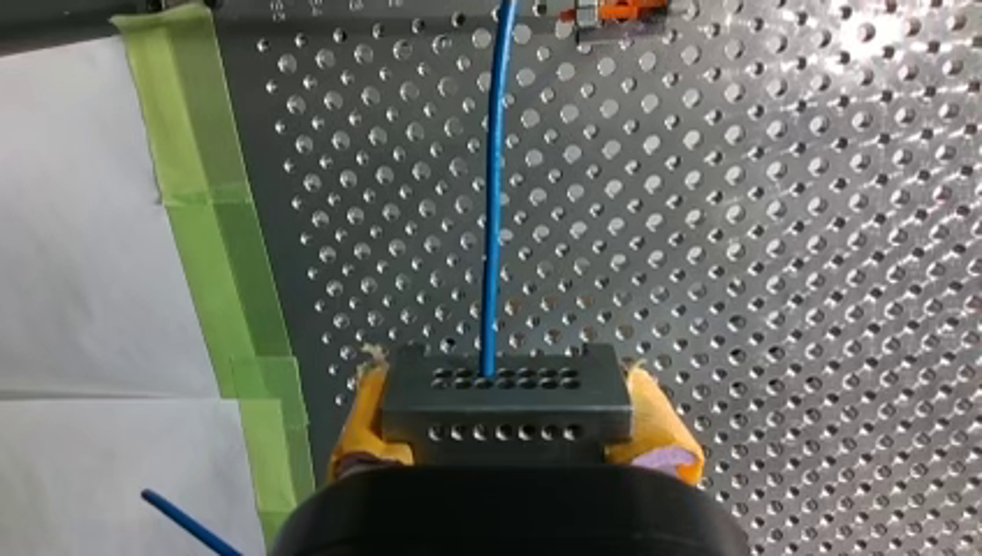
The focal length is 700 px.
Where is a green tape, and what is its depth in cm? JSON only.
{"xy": [209, 232], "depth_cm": 39.1}
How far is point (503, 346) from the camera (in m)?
0.398
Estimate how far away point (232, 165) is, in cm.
37.7
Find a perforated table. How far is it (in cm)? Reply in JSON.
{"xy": [811, 288], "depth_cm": 37.1}
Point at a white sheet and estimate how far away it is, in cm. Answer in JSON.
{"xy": [79, 302], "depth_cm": 41.4}
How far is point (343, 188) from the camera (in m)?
0.376
